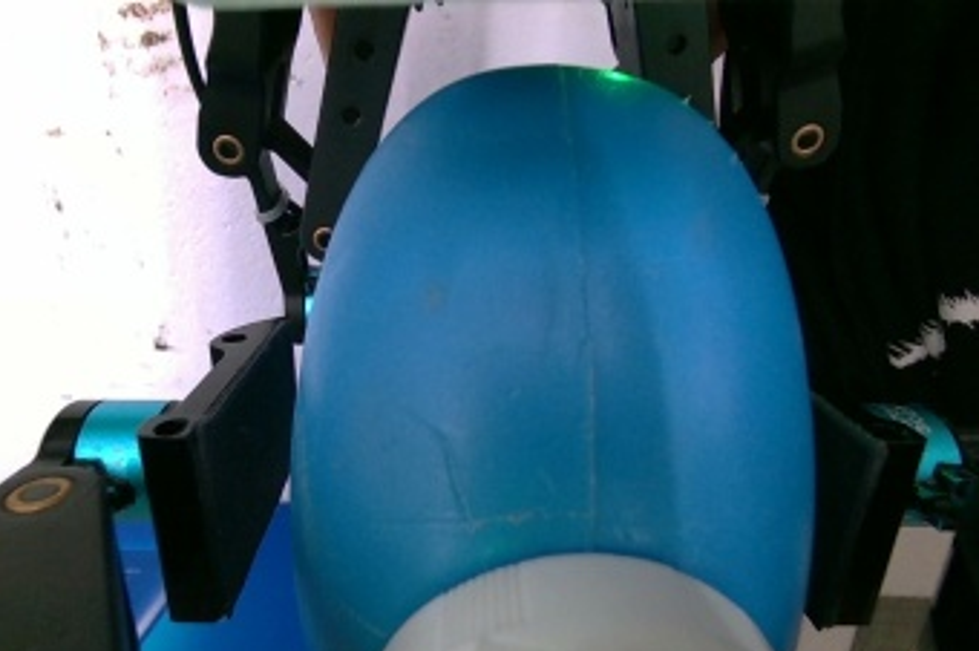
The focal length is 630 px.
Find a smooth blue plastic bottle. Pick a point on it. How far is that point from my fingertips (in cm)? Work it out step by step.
Where the fingertips would meet: pixel (494, 386), depth ≈ 11.4 cm
Smooth blue plastic bottle: pixel (554, 410), depth ≈ 5.9 cm
Ahead = object depth - fingertip depth = 5.9 - 11.4 = -5.5 cm
Right of the fingertips ≈ 0.1 cm
Down from the fingertips ≈ -0.1 cm
Distance = sqrt(ahead^2 + right^2 + down^2) = sqrt((-5.5)^2 + 0.1^2 + (-0.1)^2) = 5.5 cm
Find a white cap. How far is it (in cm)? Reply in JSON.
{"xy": [568, 623], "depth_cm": 4.9}
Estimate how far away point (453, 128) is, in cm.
7.1
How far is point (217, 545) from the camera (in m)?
0.080
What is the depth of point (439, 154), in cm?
6.9
